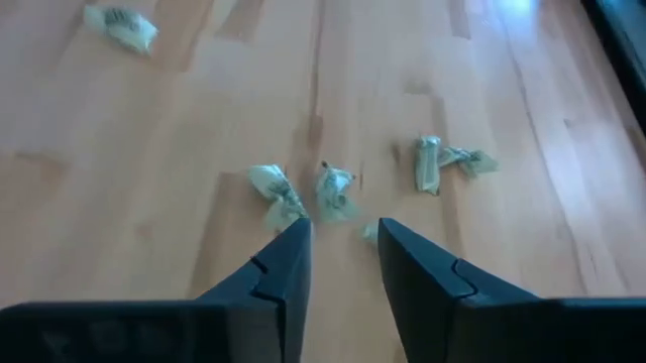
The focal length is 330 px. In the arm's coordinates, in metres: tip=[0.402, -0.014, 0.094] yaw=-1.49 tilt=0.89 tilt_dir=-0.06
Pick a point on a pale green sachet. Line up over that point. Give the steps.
Pale green sachet: at (337, 208)
Spot straight below the gripper: (310, 295)
Error right in the picture: about 0.015 m
Error up in the picture: about 0.053 m
Picture right, in the arm's axes = (cos(yaw), sin(yaw)) = (cos(-1.49), sin(-1.49)) = (0.081, -0.997)
Picture up, in the arm's axes = (-sin(yaw), cos(yaw)) = (0.997, 0.081)
Move = error right * picture right + error up * picture up = 0.015 * (0.081, -0.997) + 0.053 * (0.997, 0.081) = (0.054, -0.011) m
Goal = tip + move = (0.402, -0.014) + (0.054, -0.011) = (0.456, -0.025) m
Distance to move = sqrt(0.054^2 + (-0.011)^2) = 0.055 m
Lined up already (within 0.02 m)? 0.055 >= 0.02, so no
